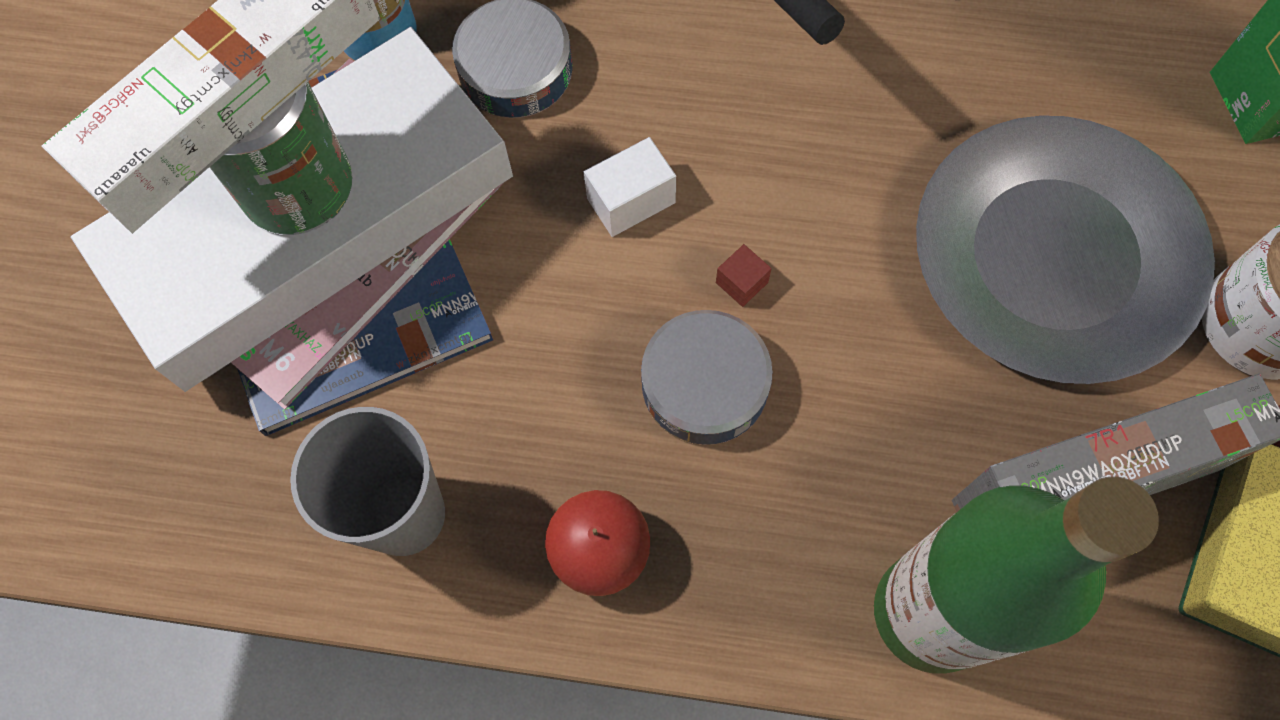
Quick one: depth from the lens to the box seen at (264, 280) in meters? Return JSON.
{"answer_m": 0.708}

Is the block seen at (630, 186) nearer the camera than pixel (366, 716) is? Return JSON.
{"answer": true}

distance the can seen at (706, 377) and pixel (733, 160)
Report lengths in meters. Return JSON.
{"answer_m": 0.182}

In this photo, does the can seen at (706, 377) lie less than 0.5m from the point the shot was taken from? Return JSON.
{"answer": false}

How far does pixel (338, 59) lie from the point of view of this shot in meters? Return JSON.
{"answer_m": 0.852}

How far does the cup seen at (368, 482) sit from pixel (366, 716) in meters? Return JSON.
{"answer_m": 0.774}

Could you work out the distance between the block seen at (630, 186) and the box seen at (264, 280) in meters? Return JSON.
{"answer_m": 0.246}

